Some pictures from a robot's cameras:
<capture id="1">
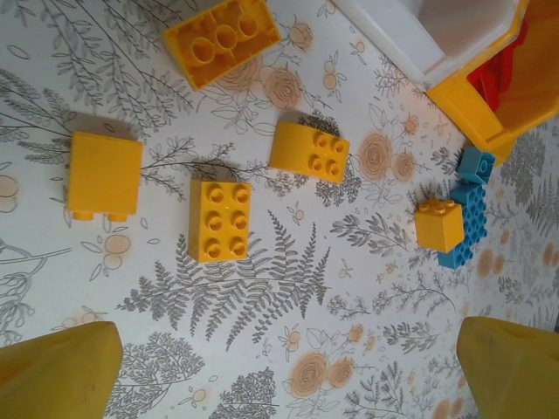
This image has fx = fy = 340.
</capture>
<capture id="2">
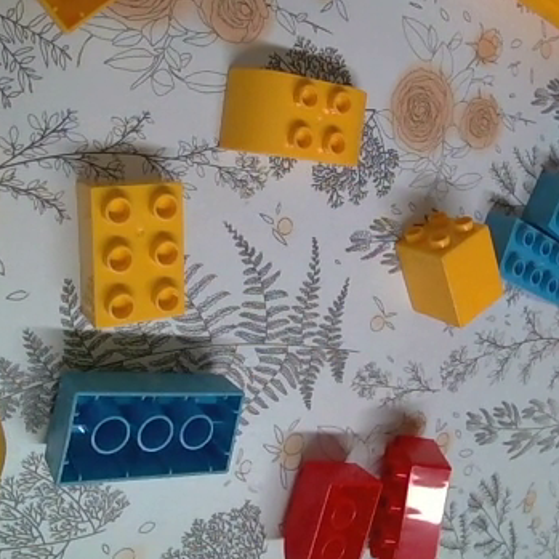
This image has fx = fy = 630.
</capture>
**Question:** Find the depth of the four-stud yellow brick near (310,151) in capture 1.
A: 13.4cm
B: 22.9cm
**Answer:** B

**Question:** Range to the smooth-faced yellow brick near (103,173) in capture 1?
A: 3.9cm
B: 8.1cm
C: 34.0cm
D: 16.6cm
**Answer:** D

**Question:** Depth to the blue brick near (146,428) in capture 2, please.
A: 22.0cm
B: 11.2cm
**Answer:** A

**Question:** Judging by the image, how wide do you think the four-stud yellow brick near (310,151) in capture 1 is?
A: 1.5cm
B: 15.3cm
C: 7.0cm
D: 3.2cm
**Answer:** D

